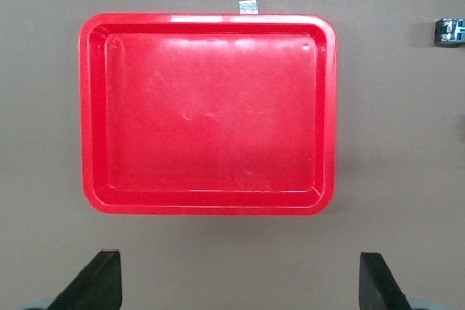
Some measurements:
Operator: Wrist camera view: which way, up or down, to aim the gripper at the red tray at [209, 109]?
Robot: Up.
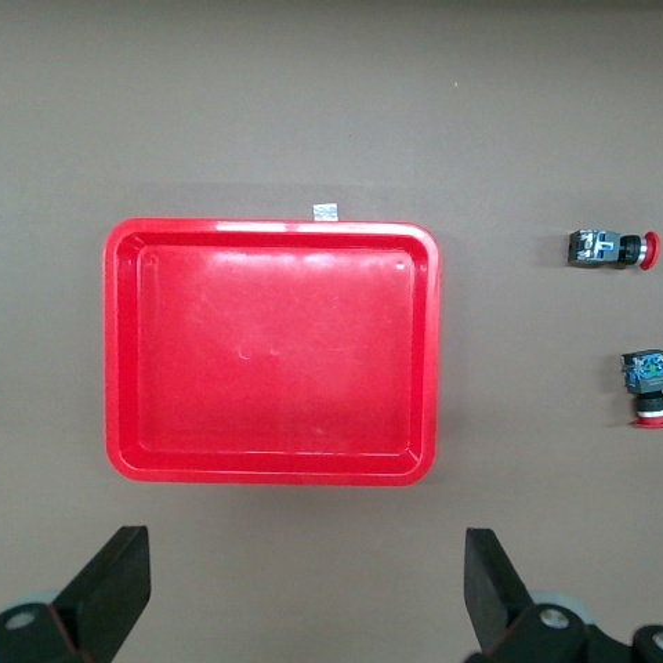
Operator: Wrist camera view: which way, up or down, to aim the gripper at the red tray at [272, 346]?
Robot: Up.
